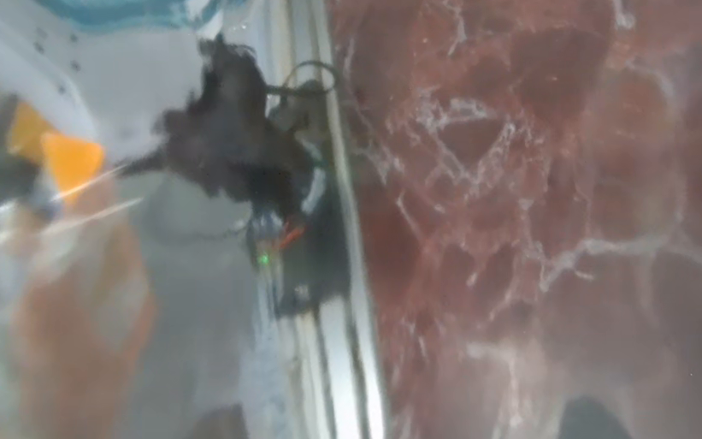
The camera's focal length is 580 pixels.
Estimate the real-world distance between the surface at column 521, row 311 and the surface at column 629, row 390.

Around 6.7 centimetres.

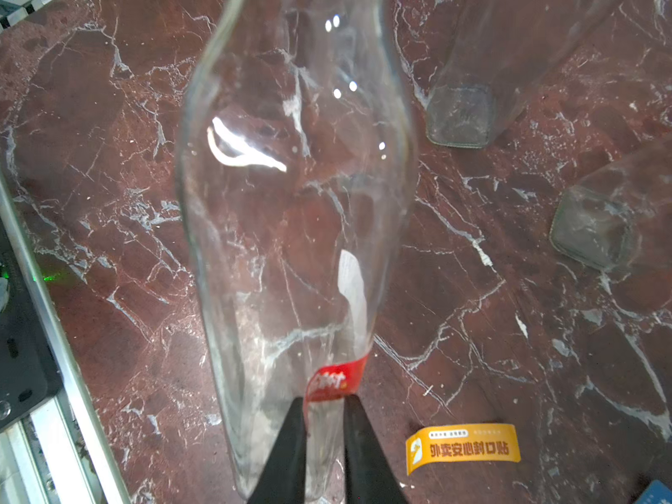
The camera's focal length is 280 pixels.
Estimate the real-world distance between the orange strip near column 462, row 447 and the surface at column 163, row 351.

Around 22.5 centimetres.

